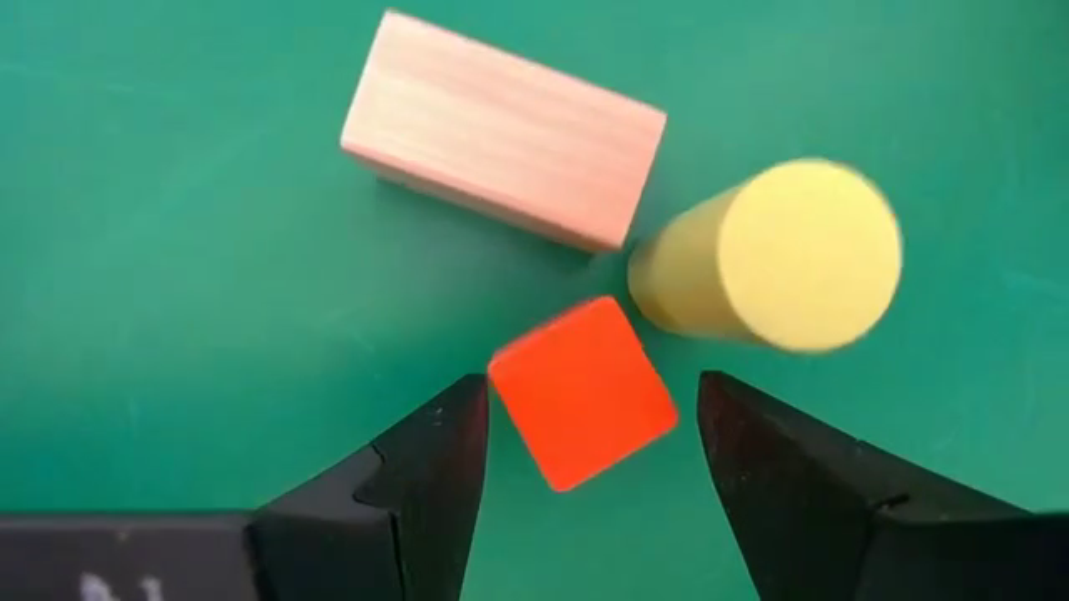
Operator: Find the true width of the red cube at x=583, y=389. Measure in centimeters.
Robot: 2.7
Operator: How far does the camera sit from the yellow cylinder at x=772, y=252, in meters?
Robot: 0.078
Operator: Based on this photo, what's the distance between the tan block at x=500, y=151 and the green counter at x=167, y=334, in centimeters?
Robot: 9.1
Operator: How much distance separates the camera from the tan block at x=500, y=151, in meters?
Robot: 0.103
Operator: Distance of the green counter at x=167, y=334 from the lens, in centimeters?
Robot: 12.6
